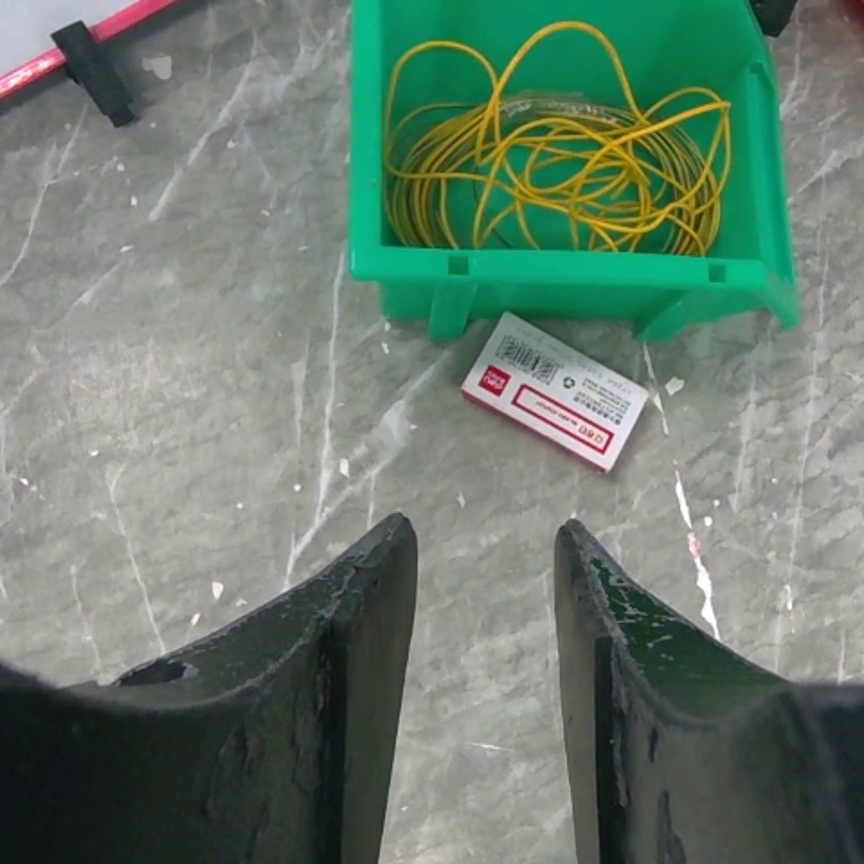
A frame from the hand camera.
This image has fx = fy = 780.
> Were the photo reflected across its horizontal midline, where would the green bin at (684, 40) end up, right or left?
Right.
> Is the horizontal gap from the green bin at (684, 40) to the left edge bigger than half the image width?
Yes.
